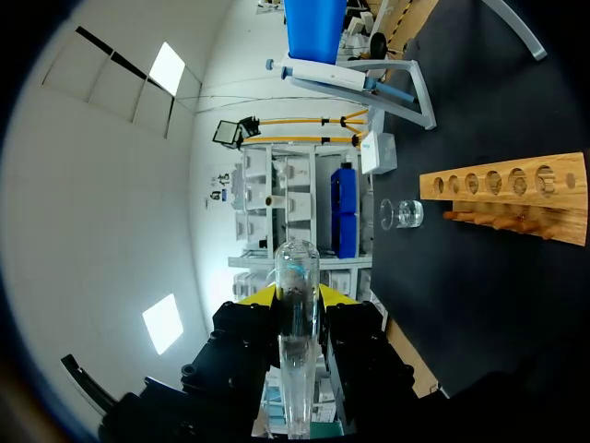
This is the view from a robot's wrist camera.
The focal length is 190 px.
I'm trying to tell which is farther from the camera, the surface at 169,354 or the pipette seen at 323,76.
the surface at 169,354
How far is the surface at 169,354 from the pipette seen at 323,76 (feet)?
9.3 feet
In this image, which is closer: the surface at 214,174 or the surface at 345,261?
the surface at 345,261
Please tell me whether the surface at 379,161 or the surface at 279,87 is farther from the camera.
the surface at 279,87
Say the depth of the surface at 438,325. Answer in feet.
0.8 feet
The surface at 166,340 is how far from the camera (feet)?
5.0 feet
